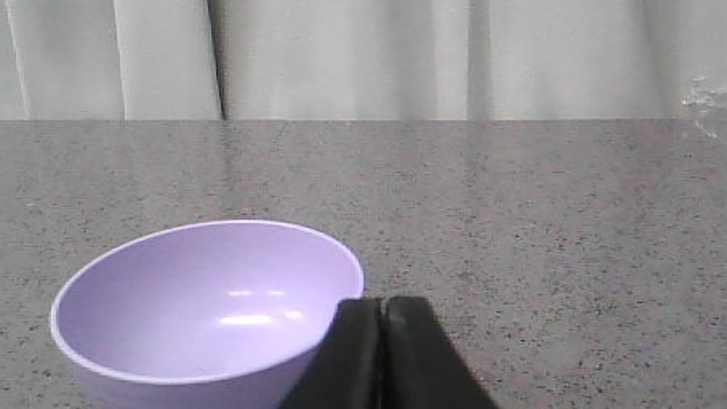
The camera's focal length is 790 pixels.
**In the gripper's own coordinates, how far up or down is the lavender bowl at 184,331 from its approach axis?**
You'd move 14.5 centimeters down.

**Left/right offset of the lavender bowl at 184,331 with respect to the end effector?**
Estimate: 9.3 centimeters to the left.

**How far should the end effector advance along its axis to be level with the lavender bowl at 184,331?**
Roughly 22.8 centimeters.

